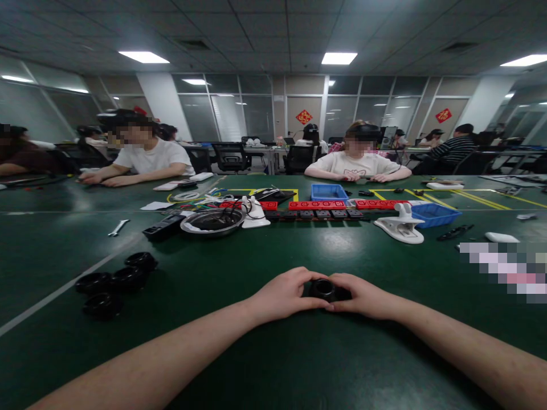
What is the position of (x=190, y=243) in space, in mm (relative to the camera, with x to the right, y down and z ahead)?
(-212, 136, 494)

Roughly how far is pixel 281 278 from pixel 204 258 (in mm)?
239

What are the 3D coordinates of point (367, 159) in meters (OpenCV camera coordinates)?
(0.656, -0.417, 1.167)

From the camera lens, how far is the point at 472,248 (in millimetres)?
351

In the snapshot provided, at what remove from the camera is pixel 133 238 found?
0.535 m

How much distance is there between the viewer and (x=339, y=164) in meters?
1.181

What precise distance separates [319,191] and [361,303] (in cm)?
60.6

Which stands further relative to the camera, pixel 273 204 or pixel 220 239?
pixel 273 204

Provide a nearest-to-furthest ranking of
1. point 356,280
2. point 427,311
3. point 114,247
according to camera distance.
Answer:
point 427,311 → point 356,280 → point 114,247

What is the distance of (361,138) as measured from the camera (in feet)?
3.433

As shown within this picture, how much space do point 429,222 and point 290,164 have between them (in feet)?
6.944

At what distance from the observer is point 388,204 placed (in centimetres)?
57.0

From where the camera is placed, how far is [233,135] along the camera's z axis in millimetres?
6703

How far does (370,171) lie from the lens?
3.772 ft

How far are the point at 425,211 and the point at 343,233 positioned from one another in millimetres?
343

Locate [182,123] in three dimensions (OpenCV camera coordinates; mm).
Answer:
(-2382, -2908, 5155)

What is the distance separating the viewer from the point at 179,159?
1302 millimetres

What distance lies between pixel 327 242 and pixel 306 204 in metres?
0.202

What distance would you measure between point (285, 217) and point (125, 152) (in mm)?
1343

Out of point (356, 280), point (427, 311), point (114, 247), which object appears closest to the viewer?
point (427, 311)

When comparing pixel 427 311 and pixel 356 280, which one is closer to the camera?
pixel 427 311

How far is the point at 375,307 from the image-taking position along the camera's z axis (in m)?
0.228
